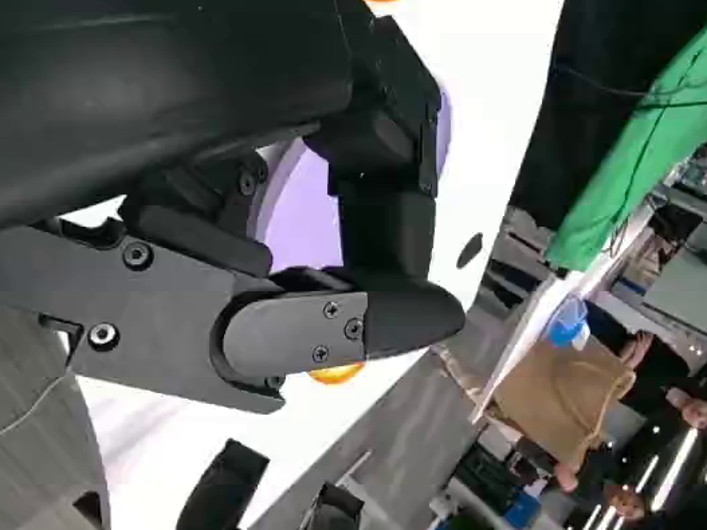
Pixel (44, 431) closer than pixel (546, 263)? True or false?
false
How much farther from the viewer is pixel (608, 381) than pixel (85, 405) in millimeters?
947 mm
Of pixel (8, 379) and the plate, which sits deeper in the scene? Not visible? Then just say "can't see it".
pixel (8, 379)
